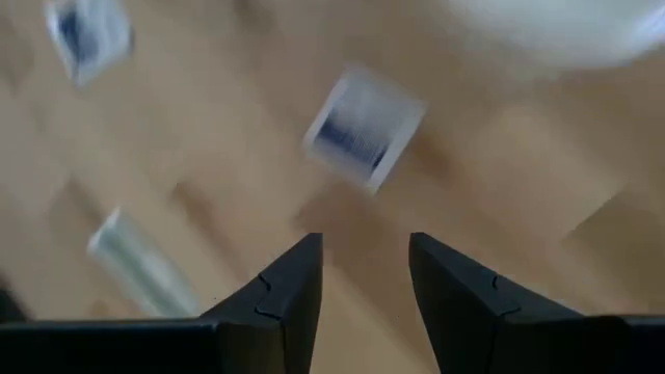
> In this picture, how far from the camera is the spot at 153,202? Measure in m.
0.212 m
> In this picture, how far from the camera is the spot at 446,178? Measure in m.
0.173 m
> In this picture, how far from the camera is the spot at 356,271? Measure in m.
0.185 m
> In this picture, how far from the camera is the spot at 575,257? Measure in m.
0.161 m
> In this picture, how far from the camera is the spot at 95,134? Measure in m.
0.219 m
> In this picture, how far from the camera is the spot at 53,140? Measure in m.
0.228 m
